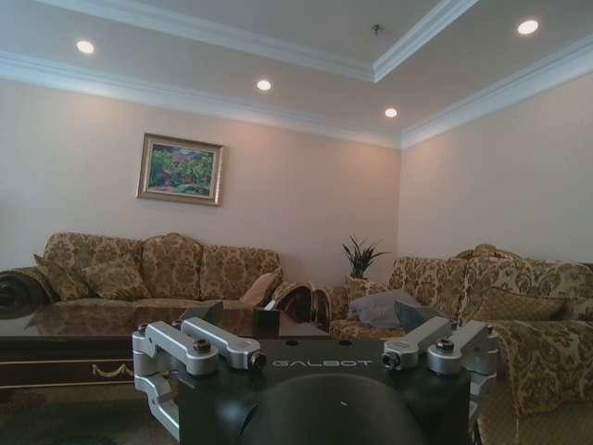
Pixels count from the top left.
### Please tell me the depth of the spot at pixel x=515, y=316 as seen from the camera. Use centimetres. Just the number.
157.5

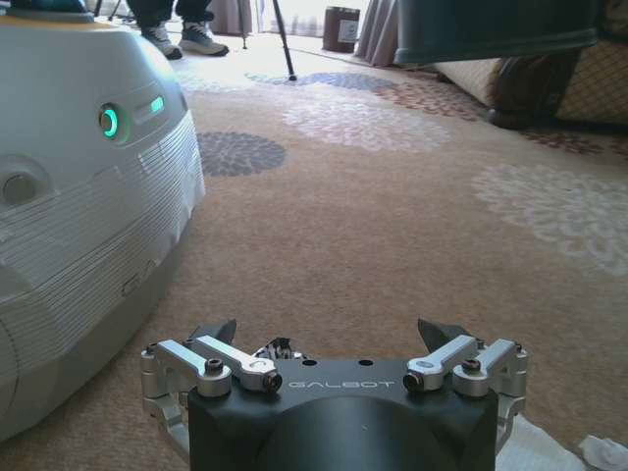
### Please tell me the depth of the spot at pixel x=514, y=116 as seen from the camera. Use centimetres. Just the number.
130.5

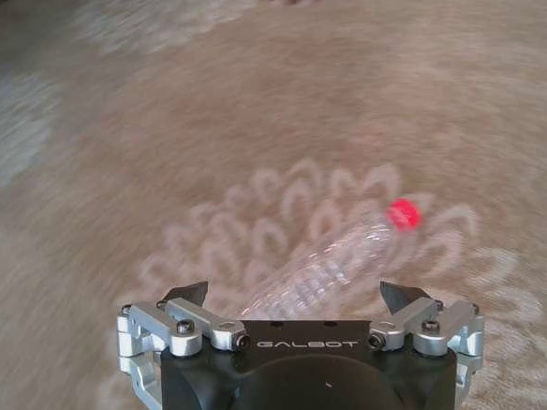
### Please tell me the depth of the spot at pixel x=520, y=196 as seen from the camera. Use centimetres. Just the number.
36.9

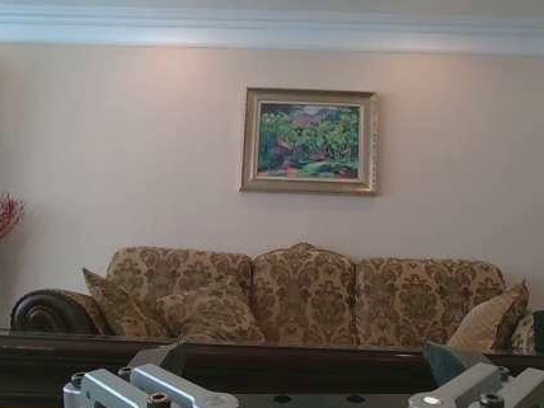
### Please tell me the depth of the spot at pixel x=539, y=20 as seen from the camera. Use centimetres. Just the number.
311.0

